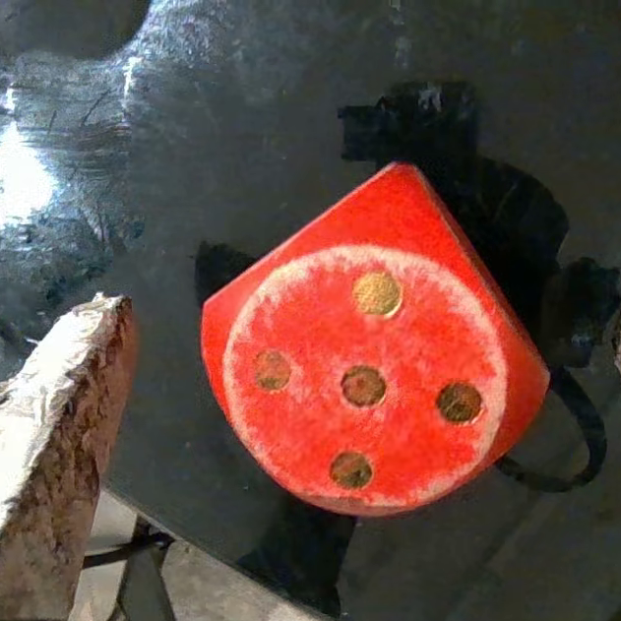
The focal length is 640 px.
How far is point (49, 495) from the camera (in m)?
0.085
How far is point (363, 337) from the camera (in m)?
0.095
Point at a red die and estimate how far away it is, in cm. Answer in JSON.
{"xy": [380, 372], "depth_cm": 9.6}
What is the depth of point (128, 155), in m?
0.143
